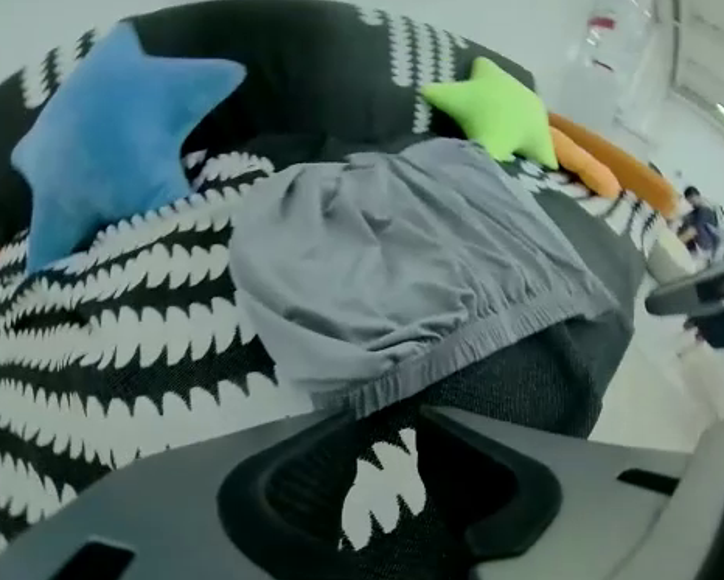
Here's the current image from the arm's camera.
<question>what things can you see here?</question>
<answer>star cushions, grey fabric item, patterned sofa, gripper, person</answer>
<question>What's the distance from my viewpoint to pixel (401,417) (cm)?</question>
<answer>Looks like 12.8 cm.</answer>
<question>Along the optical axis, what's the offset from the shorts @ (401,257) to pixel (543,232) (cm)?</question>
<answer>Approximately 5.9 cm.</answer>
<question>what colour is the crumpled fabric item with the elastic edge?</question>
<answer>it's grey.</answer>
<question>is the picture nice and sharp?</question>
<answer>not really, it looks a bit soft and blurry, especially towards the background.</answer>
